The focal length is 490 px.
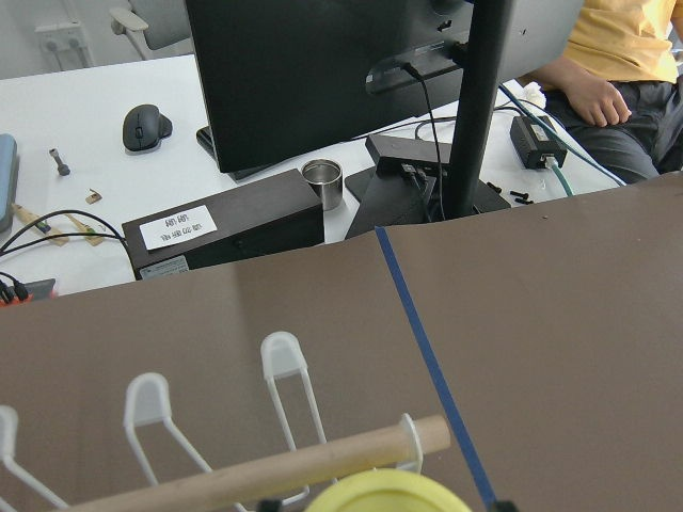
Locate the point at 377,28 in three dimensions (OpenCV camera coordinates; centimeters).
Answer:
(3.4, -22.6, 49.2)

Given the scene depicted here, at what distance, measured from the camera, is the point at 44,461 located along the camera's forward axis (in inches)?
14.30

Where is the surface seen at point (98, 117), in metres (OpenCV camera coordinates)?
(-0.425, -0.238, 0.858)

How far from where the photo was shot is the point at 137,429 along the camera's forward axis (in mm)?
380

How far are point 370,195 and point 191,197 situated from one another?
26.6 centimetres

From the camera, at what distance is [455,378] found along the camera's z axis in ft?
1.331

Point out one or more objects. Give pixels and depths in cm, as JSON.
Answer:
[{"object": "rod", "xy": [267, 476], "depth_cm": 18.9}]

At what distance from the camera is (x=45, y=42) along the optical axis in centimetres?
200.6

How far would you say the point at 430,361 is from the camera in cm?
41.6

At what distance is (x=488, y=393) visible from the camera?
15.60 inches

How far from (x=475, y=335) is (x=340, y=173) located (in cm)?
31.8

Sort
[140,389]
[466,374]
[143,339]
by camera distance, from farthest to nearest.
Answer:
1. [143,339]
2. [466,374]
3. [140,389]

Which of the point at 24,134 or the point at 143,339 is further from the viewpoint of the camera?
the point at 24,134

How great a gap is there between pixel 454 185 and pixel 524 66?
209mm

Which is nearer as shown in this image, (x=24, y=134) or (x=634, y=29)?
(x=24, y=134)

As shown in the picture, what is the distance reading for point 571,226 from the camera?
1.709 ft

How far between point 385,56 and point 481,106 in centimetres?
11.5

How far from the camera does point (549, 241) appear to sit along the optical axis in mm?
507
